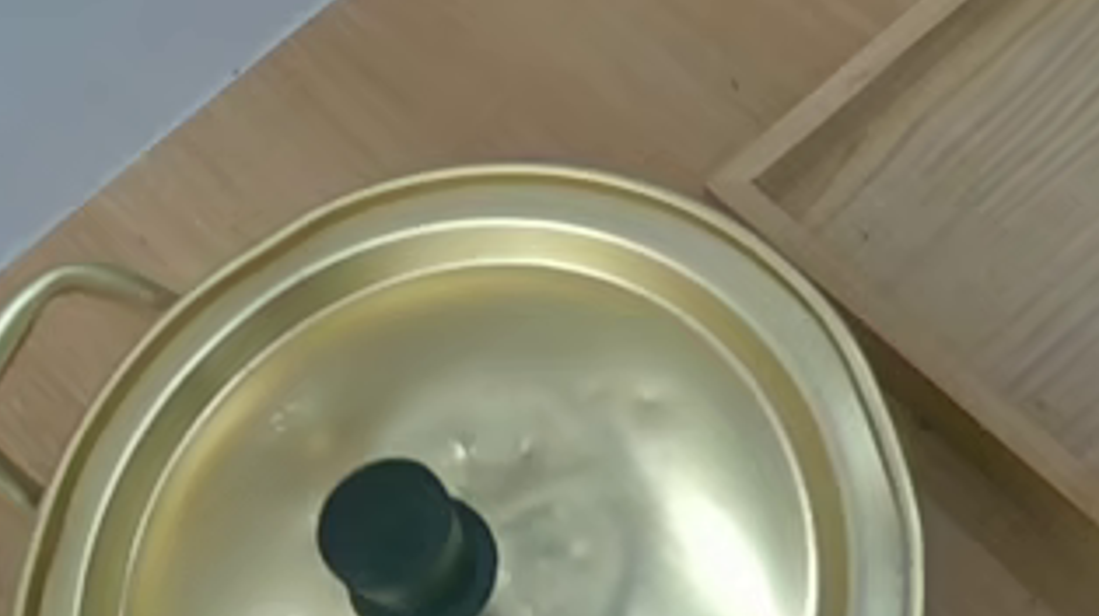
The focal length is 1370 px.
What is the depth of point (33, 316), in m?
0.274
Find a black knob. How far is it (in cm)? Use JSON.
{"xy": [411, 551], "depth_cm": 21.9}
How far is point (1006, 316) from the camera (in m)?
0.309
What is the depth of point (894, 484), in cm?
23.0
